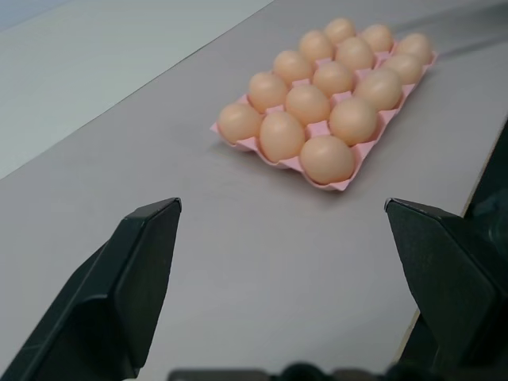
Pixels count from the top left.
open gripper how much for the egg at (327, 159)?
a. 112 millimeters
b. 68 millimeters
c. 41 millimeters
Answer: c
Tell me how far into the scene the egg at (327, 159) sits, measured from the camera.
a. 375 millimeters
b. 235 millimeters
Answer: b
